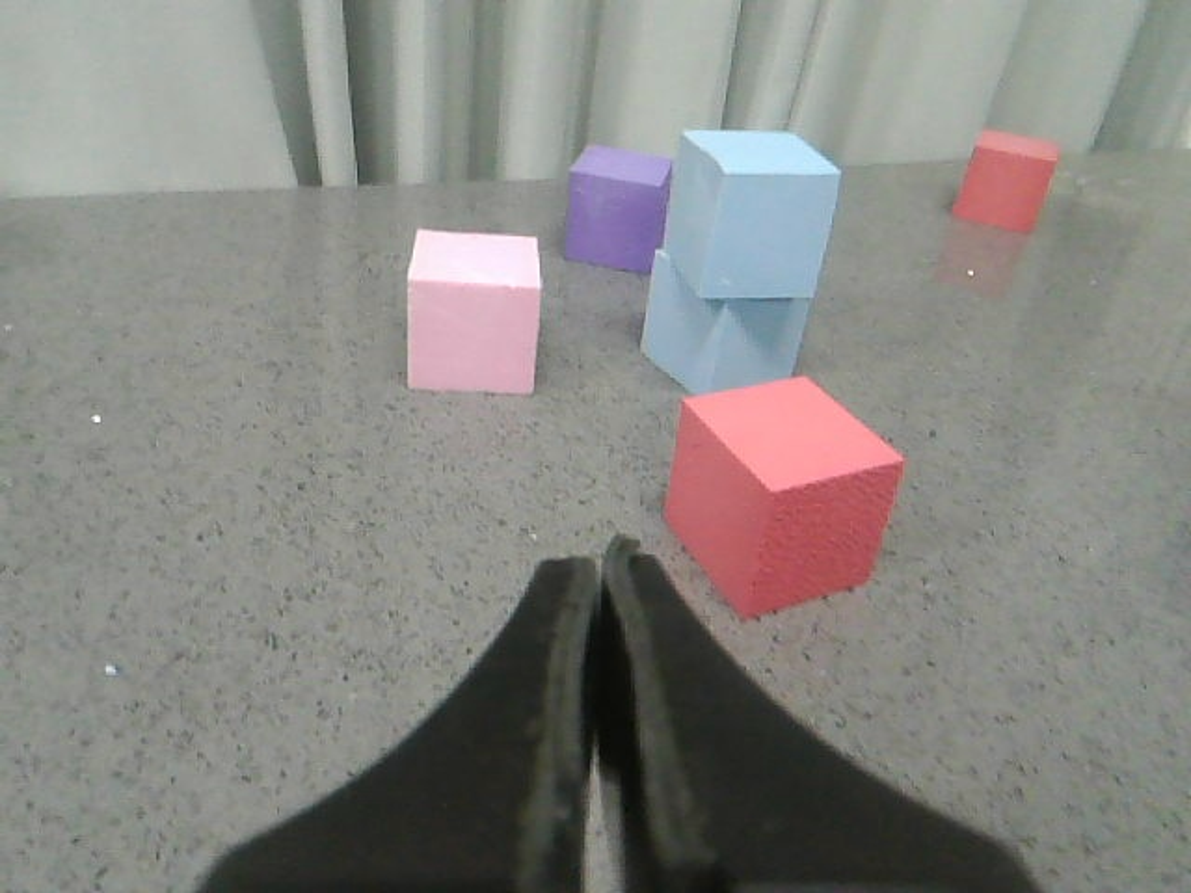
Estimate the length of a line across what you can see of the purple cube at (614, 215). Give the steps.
Real size ≈ 7.8 cm
Edges: (608, 266), (623, 150)
Size in the image = √((623 − 608)² + (266 − 150)²) = 117 px
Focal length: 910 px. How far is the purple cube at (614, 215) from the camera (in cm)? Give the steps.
Depth = focal length × real size / size in the image = 910 × 7.8 / 117 = 60.7 cm
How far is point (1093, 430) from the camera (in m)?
0.482
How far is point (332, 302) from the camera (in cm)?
52.0
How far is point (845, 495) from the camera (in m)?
0.328
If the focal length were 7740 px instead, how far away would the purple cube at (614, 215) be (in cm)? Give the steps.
Depth = focal length × real size / size in the image = 7740 × 7.8 / 117 = 516.0 cm
